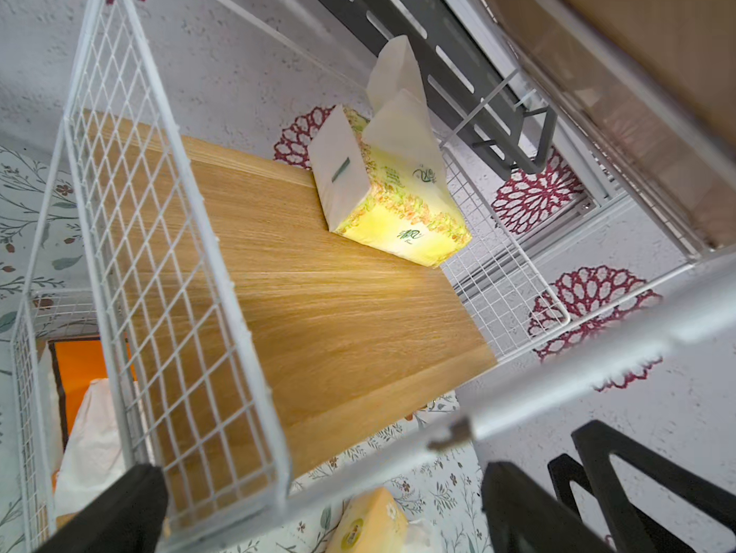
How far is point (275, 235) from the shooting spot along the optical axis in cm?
20.9

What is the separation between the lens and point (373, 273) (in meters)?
0.258

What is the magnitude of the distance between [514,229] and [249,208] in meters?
0.670

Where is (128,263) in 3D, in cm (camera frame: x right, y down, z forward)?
(-9.8, -0.5, 13.5)

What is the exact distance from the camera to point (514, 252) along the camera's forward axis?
792 millimetres

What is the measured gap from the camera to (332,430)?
16.0cm

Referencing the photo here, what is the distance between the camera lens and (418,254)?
297 mm

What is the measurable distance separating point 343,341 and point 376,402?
0.035 m

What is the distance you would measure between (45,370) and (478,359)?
0.324 meters

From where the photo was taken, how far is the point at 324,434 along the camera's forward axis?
156 millimetres

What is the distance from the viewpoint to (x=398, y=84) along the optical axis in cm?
23.5

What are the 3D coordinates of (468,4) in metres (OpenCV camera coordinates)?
(0.101, -0.261, 0.378)

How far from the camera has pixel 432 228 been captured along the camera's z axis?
274 millimetres

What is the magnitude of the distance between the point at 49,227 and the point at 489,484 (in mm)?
469

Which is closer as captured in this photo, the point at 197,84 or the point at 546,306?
the point at 197,84

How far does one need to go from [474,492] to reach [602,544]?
669 millimetres

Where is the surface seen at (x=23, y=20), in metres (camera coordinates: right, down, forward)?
(-0.343, -0.240, 0.321)

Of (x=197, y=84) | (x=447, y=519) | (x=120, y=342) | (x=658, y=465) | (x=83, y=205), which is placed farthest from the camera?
(x=447, y=519)

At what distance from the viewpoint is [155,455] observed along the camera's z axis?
10.7cm

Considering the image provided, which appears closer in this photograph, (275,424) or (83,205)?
(275,424)

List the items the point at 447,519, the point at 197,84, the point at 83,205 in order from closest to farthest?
the point at 83,205
the point at 197,84
the point at 447,519

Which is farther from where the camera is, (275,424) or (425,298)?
(425,298)

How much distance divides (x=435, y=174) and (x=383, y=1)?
149 millimetres
